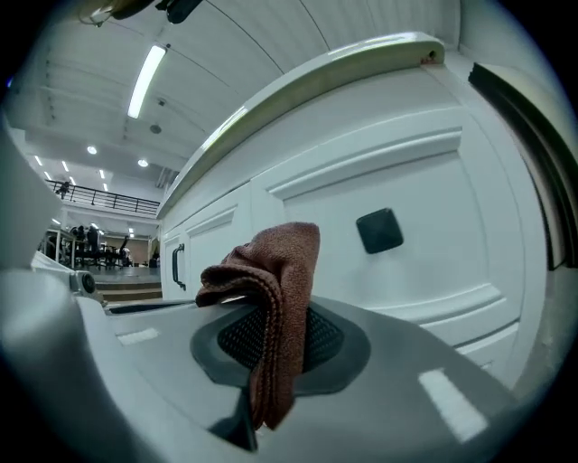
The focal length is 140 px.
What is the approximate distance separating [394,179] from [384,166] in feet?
0.05

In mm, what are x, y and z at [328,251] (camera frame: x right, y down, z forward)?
(39, 25, 131)

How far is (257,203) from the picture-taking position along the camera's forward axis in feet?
0.59

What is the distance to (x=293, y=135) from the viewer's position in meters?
0.17

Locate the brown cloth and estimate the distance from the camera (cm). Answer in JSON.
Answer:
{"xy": [272, 265], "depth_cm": 8.7}

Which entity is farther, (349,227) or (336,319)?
(349,227)

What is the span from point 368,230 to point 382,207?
0.101 ft

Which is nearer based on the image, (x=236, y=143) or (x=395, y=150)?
(x=395, y=150)

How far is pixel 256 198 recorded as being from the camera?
181 millimetres

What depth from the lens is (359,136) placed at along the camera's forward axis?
11.4 cm

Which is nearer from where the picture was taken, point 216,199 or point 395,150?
point 395,150

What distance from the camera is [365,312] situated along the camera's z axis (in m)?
0.07

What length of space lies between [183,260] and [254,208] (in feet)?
0.97

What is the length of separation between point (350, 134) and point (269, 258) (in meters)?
0.14

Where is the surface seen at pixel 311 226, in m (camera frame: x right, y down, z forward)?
(0.017, 0.000, 0.101)

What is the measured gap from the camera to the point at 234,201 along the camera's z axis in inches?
8.31

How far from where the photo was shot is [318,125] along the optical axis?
0.15 m

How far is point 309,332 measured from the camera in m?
0.08
